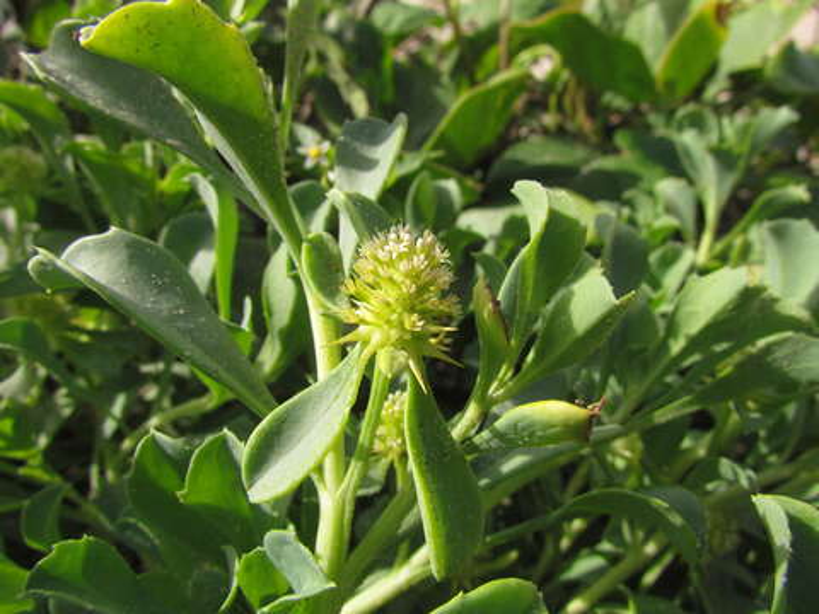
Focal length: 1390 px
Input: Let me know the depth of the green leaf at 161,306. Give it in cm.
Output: Depth: 19.1 cm.
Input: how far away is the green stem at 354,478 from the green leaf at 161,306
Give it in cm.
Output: Somewhere around 3.6 cm.
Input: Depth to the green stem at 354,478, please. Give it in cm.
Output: Maybe 19.0 cm.
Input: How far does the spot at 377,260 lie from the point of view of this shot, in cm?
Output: It's roughly 18.8 cm from the lens.
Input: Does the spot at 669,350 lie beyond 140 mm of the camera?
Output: Yes
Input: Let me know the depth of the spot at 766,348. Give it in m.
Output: The depth is 0.216 m.
